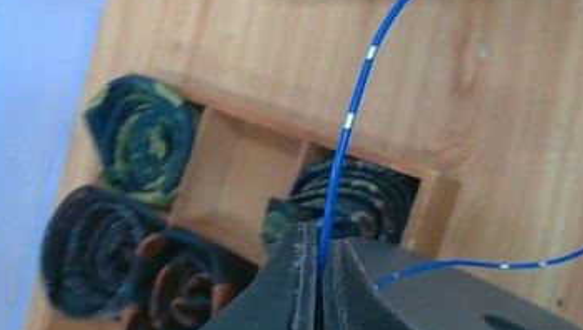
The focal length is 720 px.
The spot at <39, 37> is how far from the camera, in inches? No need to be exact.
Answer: Roughly 24 in.
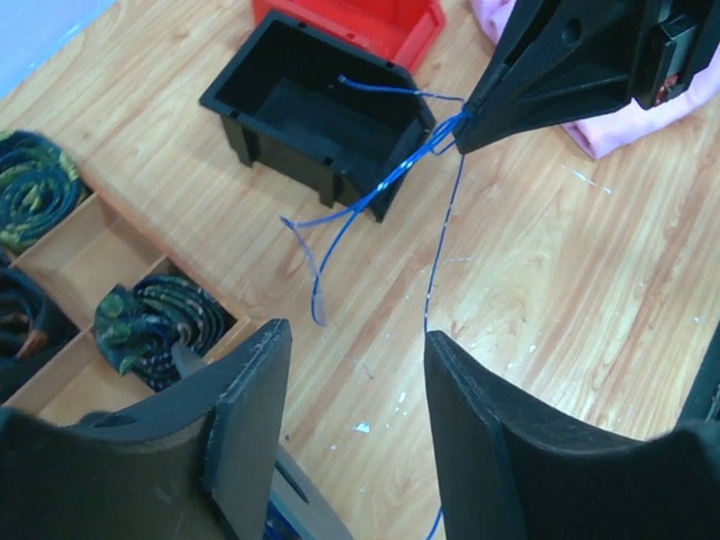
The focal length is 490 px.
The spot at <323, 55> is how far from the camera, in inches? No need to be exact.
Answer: Roughly 18 in.
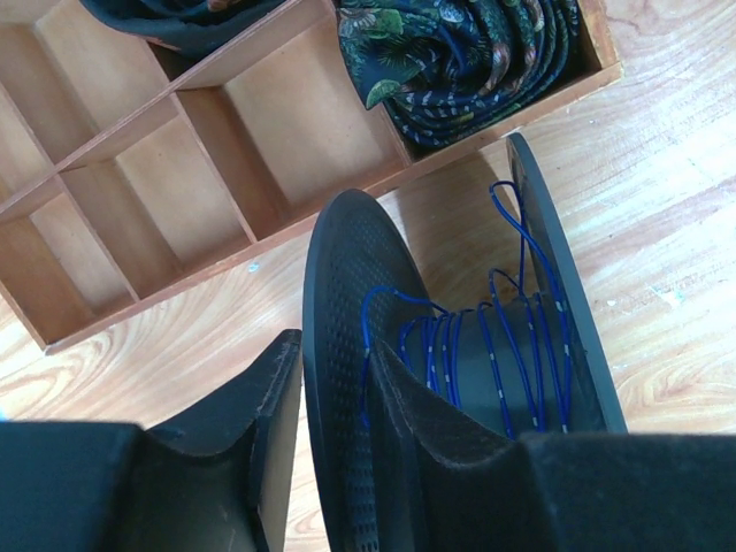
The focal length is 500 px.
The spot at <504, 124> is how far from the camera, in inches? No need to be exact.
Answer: Roughly 8 in.
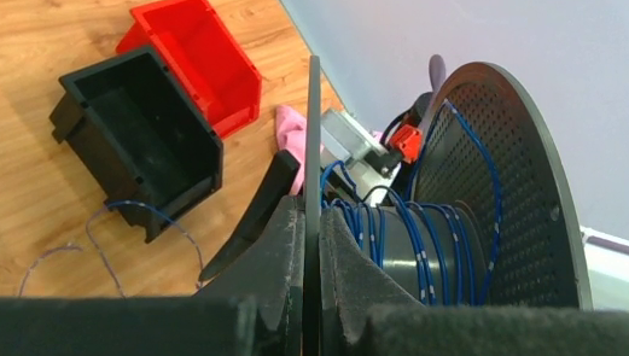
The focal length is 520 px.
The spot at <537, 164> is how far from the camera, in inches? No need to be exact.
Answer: Roughly 6 in.
